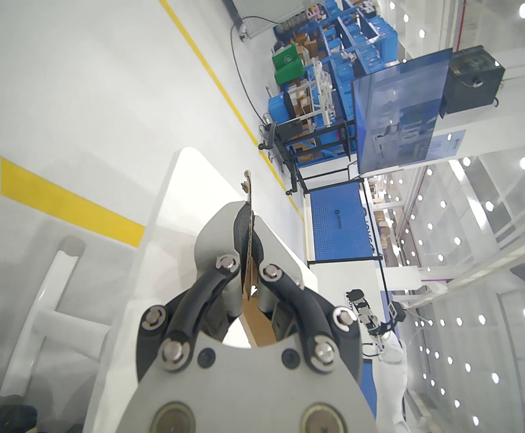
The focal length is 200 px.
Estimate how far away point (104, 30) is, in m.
0.797
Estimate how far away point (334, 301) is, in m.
3.087
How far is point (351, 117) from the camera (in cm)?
287.0
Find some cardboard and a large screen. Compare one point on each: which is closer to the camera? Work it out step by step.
Cardboard: at (251, 242), depth ≈ 11.4 cm
Large screen: at (394, 122), depth ≈ 201.9 cm
Depths: 11.4 < 201.9
Answer: cardboard
